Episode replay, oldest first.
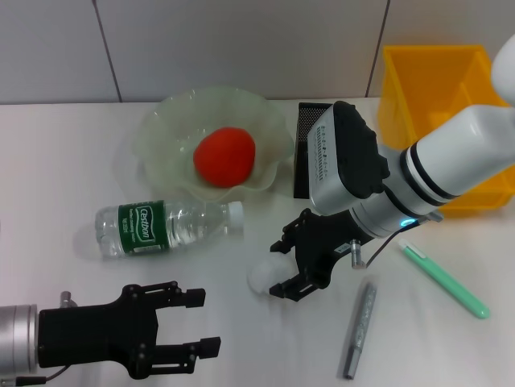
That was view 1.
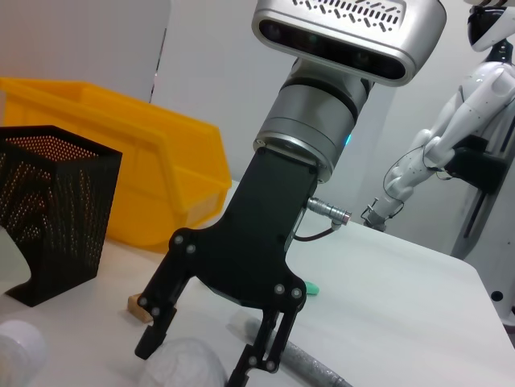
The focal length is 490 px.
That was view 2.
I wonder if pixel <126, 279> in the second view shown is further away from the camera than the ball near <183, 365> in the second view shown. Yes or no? yes
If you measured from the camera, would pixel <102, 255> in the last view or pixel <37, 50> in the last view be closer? pixel <102, 255> in the last view
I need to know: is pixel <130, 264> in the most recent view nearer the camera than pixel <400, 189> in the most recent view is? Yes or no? yes
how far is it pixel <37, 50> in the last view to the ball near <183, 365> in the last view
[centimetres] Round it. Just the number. 45
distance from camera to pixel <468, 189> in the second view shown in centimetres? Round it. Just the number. 198
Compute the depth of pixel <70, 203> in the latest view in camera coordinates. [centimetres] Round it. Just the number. 35
